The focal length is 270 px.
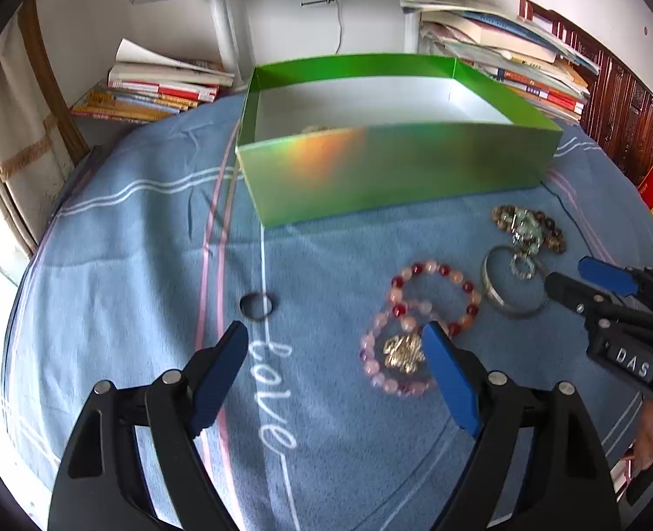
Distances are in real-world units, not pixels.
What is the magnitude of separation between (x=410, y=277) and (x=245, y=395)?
0.407 ft

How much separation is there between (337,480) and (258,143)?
18.7 centimetres

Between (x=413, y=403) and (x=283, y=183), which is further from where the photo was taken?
(x=283, y=183)

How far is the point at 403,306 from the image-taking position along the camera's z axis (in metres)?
0.149

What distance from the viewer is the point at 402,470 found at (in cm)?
10.4

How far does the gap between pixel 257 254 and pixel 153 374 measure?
0.115 metres

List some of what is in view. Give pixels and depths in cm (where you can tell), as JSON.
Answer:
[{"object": "brown bead bracelet", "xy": [555, 234]}, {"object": "small dark ring", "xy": [257, 306]}, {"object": "silver bangle", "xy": [514, 286]}, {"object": "gold charm", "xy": [403, 353], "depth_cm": 13.0}, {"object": "green open box", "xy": [394, 168], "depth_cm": 16.6}, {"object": "white lamp post", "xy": [225, 34]}]

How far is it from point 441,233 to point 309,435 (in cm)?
16.0

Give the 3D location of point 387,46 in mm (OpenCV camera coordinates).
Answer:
(128, -463, 415)

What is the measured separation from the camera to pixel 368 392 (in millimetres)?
131

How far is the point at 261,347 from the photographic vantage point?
14.9 centimetres

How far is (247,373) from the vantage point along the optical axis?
0.459 ft

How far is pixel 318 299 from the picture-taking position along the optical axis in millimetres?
164

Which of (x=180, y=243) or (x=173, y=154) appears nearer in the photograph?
(x=180, y=243)

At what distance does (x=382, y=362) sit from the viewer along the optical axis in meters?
0.139

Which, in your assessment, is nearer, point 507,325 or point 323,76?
point 507,325

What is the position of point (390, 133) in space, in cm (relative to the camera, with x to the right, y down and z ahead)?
(3.8, -7.8, 14.1)

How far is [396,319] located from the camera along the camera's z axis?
0.501 feet
